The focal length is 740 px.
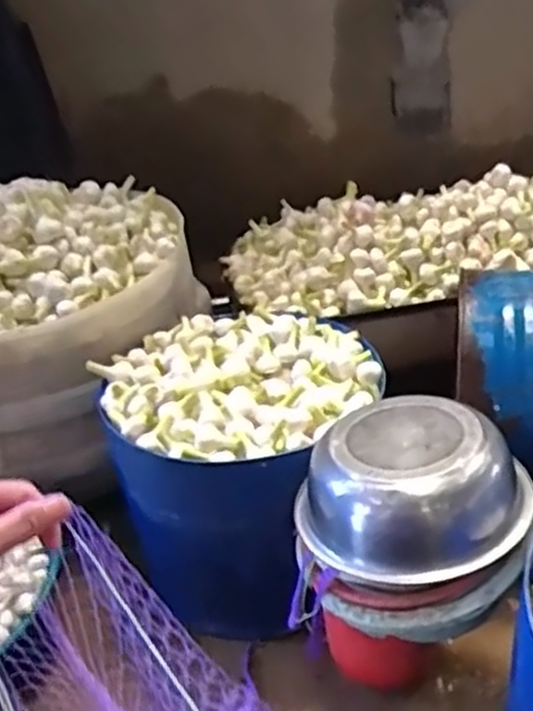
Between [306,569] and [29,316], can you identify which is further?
[29,316]

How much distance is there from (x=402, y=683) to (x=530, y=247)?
4.072 feet

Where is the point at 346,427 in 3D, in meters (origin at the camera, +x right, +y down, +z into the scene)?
(0.137, 0.122, 1.262)

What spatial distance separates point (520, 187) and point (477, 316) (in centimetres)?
95.2

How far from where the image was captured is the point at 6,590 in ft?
5.283

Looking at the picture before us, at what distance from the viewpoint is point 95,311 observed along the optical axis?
1806mm

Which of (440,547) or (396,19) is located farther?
(396,19)

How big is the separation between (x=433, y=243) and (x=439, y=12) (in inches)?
40.75

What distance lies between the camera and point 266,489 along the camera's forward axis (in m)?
1.414

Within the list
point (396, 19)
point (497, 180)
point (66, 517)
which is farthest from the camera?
point (396, 19)

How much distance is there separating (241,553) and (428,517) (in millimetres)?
539

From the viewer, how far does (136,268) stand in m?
1.929

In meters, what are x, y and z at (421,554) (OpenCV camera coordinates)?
(0.240, 0.307, 1.140)

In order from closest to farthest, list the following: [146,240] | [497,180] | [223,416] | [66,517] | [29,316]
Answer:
[66,517]
[223,416]
[29,316]
[146,240]
[497,180]

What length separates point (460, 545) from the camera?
112.3 cm

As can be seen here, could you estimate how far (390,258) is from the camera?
212.2cm

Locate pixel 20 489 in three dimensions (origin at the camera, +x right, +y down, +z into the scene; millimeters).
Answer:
(-145, 79, 454)

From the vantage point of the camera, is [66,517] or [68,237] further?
[68,237]

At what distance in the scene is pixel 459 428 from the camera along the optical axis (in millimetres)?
1165

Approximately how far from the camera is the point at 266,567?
4.963 ft

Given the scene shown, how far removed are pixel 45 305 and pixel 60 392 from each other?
229 mm

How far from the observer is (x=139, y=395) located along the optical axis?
160.0 centimetres

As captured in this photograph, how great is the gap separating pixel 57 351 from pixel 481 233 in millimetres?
1217
